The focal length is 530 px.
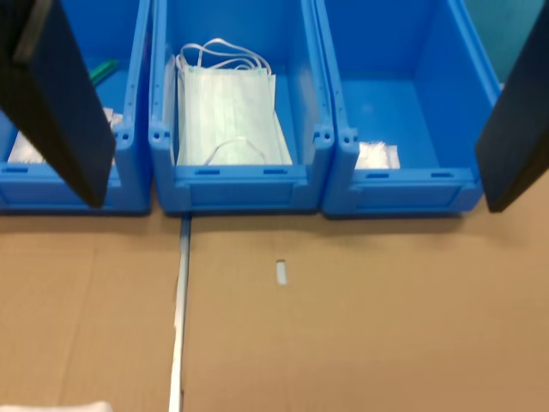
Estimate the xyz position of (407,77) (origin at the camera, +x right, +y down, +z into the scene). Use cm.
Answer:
(15.8, -15.4, 64.5)

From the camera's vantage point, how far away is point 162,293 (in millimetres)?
440

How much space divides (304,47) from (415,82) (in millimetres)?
187

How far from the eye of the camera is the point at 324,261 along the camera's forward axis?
1.566ft

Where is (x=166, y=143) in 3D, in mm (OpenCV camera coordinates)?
(-86, -48, 413)

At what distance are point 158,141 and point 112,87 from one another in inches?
8.63

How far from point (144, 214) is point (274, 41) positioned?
0.253 meters

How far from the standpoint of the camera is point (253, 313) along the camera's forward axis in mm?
433

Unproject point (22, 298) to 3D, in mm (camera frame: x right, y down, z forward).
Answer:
(-204, 75, 429)

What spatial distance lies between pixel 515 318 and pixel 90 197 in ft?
1.387

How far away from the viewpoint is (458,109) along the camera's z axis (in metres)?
0.524

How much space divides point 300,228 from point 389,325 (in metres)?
0.124

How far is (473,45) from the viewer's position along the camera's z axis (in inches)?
19.84

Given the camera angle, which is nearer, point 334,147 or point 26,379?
point 26,379

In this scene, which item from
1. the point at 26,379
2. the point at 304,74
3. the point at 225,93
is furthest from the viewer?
the point at 225,93

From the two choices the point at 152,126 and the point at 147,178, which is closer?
the point at 152,126

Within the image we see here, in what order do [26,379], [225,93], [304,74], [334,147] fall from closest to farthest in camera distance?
[26,379], [334,147], [304,74], [225,93]

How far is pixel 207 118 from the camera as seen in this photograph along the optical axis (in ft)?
1.828

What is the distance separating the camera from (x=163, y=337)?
0.412 metres

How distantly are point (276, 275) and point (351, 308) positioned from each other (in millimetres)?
70

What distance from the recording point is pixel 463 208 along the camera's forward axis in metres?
0.508

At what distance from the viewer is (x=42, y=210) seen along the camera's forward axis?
0.482 meters

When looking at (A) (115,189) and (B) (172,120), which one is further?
(B) (172,120)
